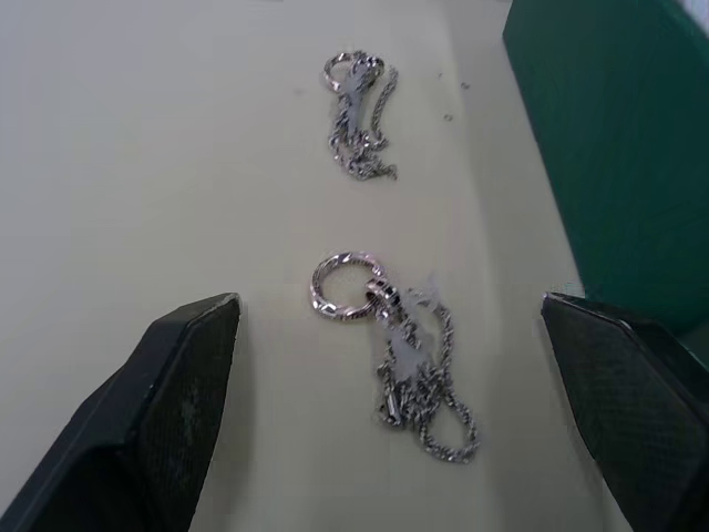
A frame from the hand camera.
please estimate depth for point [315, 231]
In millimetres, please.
123 millimetres.
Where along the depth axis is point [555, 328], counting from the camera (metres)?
0.099 metres.
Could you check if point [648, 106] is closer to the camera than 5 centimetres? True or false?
False.
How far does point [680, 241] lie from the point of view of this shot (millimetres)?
75 millimetres.
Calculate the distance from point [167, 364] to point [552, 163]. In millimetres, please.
124 millimetres.
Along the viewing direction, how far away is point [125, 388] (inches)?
2.4 inches.
